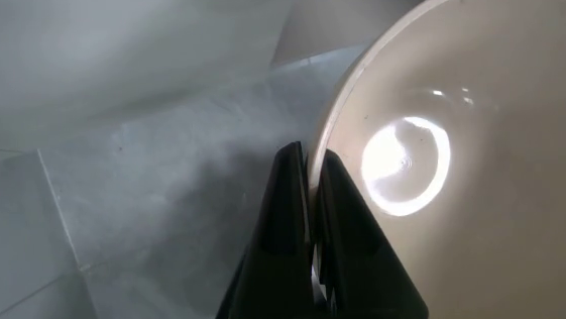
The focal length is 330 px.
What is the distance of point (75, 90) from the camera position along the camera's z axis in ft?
1.081

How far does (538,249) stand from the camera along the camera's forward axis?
5.71 inches

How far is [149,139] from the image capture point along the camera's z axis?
64.3 centimetres

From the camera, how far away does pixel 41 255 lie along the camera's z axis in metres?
0.523

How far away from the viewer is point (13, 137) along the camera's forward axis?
40.2 centimetres

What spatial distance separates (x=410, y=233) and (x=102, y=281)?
0.674m

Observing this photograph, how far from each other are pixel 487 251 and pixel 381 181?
59mm

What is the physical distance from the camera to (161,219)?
66.0cm

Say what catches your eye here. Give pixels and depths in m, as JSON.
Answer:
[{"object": "bowl", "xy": [466, 168], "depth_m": 0.161}]

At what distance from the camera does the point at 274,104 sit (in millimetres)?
685

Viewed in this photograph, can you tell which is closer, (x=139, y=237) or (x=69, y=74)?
(x=69, y=74)

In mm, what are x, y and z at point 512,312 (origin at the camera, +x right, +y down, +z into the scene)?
(99, 66, 139)

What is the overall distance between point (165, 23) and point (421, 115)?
0.213 meters

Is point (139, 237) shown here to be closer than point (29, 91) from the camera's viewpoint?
No

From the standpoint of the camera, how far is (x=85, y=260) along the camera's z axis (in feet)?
2.079

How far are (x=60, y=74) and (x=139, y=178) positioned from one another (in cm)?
38.9

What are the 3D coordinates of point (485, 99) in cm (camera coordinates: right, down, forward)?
(9.3, -2.7, 15.1)

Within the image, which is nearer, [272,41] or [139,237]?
[272,41]
